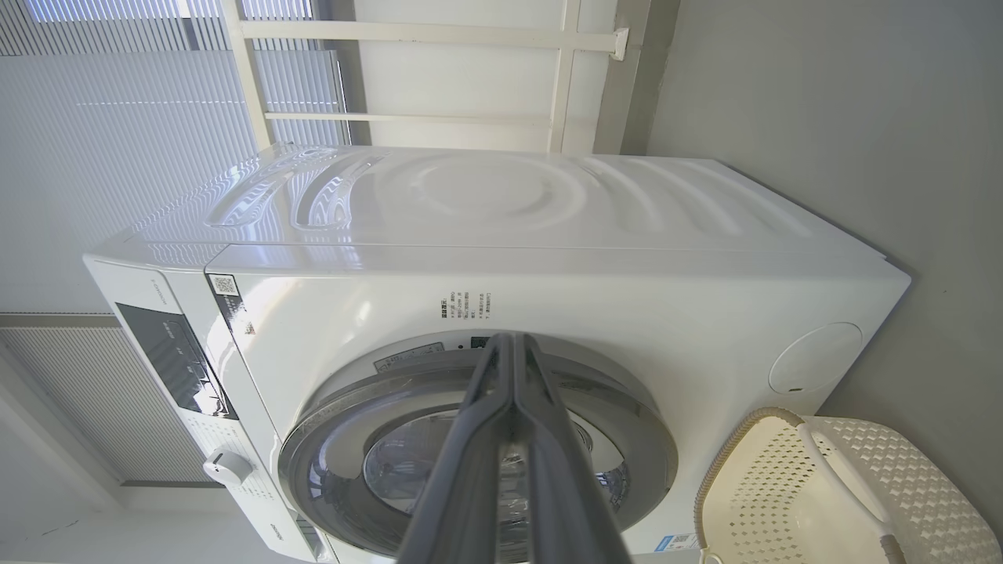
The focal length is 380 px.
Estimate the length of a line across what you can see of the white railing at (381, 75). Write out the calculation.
Actual span: about 78.6 cm
Endpoints: (238, 75), (570, 75)
Span in pixels = 570 - 238 = 332 px
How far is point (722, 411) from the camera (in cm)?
44.2
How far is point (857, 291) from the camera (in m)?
0.350
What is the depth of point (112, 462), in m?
1.583
